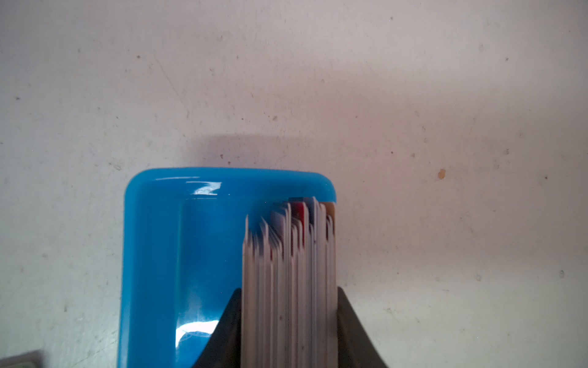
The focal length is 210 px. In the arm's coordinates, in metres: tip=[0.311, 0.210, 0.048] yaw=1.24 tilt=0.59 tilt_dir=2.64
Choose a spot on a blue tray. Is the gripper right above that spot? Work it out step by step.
Blue tray: pixel (186, 207)
Going straight down, the gripper lands at: (279, 301)
Gap right in the image ≈ -0.052 m
Gap up in the image ≈ 0.039 m
Image right, in the arm's axes = (cos(yaw), sin(yaw)) = (cos(1.24), sin(1.24)) = (0.325, 0.946)
Image up, in the arm's axes = (-sin(yaw), cos(yaw)) = (-0.946, 0.325)
Move = gap right * image right + gap up * image up = -0.052 * (0.325, 0.946) + 0.039 * (-0.946, 0.325) = (-0.054, -0.037) m
New position = tip + move = (0.311, 0.210) + (-0.054, -0.037) = (0.257, 0.173) m
Length of the move = sqrt((-0.054)^2 + (-0.037)^2) = 0.065 m
Lined up (within 0.02 m)? 0.065 >= 0.02, so no
